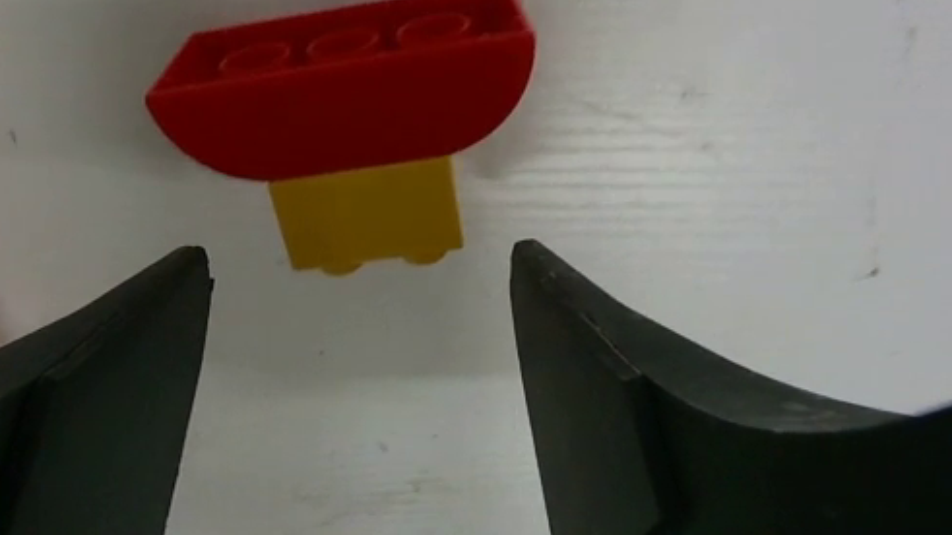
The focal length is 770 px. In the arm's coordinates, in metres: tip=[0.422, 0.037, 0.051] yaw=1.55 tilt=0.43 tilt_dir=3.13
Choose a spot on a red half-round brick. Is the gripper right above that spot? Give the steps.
Red half-round brick: pixel (344, 90)
Where the gripper would land: (359, 259)
Offset right in the picture ≈ -0.001 m
Offset up in the picture ≈ 0.039 m
Picture right, in the arm's axes = (cos(yaw), sin(yaw)) = (cos(1.55), sin(1.55)) = (0.021, 1.000)
Picture up, in the arm's axes = (-sin(yaw), cos(yaw)) = (-1.000, 0.021)
Move = offset right * picture right + offset up * picture up = -0.001 * (0.021, 1.000) + 0.039 * (-1.000, 0.021) = (-0.039, 0.000) m
Target = tip + move = (0.422, 0.037) + (-0.039, 0.000) = (0.383, 0.037) m
Distance to move = sqrt((-0.039)^2 + 0.000^2) = 0.039 m
Lined up (within 0.02 m)? 0.039 >= 0.02, so no
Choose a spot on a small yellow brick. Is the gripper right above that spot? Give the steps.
Small yellow brick: pixel (365, 218)
Where the gripper would land: (359, 259)
Offset right in the picture ≈ 0.002 m
Offset up in the picture ≈ 0.015 m
Picture right, in the arm's axes = (cos(yaw), sin(yaw)) = (cos(1.55), sin(1.55)) = (0.021, 1.000)
Picture up, in the arm's axes = (-sin(yaw), cos(yaw)) = (-1.000, 0.021)
Move = offset right * picture right + offset up * picture up = 0.002 * (0.021, 1.000) + 0.015 * (-1.000, 0.021) = (-0.015, 0.002) m
Target = tip + move = (0.422, 0.037) + (-0.015, 0.002) = (0.407, 0.039) m
Distance to move = sqrt((-0.015)^2 + 0.002^2) = 0.015 m
Lined up (within 0.02 m)? 0.015 < 0.02, so yes
